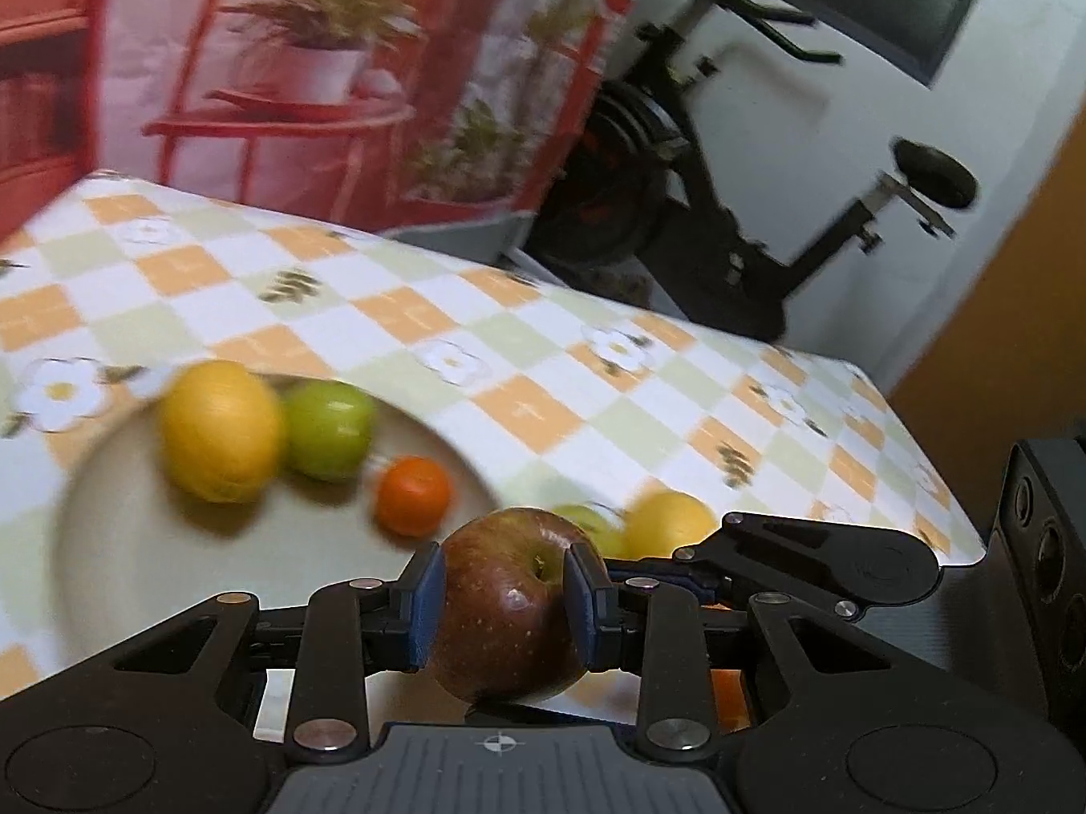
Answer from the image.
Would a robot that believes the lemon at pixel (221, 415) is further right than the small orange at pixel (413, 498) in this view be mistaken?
yes
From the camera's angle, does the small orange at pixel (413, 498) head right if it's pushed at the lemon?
no
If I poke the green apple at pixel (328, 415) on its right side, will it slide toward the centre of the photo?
no
